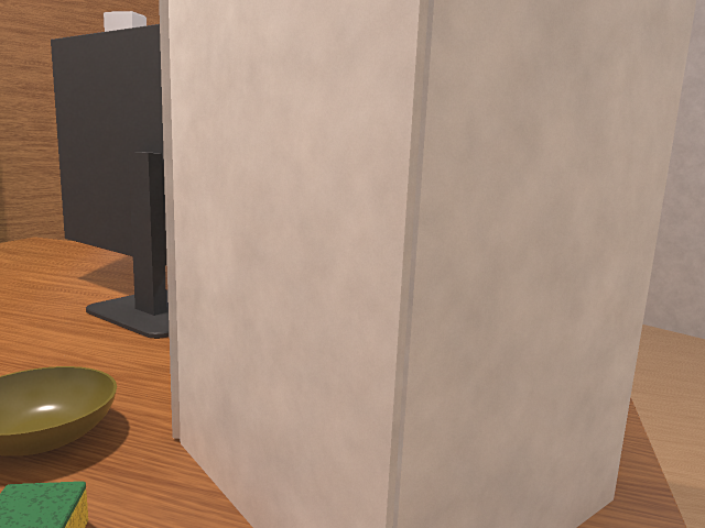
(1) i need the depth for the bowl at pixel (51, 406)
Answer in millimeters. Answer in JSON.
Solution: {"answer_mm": 611}
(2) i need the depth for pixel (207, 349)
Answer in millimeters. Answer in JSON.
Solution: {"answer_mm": 484}
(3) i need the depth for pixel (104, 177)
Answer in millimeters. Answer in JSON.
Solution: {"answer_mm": 1002}
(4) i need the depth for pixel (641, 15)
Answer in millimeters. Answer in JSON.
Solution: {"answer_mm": 367}
